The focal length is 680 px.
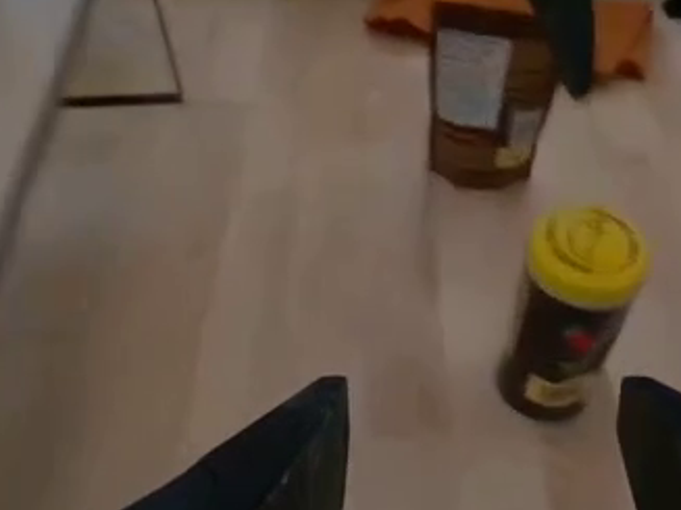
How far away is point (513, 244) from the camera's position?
0.411 meters

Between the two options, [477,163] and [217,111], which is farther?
[217,111]

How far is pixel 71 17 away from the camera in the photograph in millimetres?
316

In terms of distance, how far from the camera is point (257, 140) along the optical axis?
48.7cm

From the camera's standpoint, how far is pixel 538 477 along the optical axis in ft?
1.014

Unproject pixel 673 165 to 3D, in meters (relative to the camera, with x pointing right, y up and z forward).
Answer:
(0.237, 0.064, 0.457)

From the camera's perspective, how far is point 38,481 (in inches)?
12.70

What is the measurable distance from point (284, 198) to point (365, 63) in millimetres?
166

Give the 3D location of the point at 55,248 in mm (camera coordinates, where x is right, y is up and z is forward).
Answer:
(-167, 3, 423)

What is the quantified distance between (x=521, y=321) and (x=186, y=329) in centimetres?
18.5

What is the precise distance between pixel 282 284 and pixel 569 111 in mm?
264

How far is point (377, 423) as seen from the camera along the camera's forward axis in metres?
0.333

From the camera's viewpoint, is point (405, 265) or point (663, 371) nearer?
point (663, 371)

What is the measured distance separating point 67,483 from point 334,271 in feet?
0.574

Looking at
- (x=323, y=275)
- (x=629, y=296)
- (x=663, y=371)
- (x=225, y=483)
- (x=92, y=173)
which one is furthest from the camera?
(x=92, y=173)

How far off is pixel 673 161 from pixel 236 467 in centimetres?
46.9

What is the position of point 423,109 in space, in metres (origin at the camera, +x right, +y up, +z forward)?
(0.063, 0.109, 0.507)

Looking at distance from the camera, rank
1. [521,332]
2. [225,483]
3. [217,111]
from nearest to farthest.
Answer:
[225,483]
[521,332]
[217,111]

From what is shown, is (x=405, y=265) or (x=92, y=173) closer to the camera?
(x=405, y=265)

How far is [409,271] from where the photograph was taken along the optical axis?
400 millimetres

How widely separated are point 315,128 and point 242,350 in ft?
0.637

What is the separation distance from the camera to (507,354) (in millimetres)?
326

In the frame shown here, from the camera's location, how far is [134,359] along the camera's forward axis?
0.367m
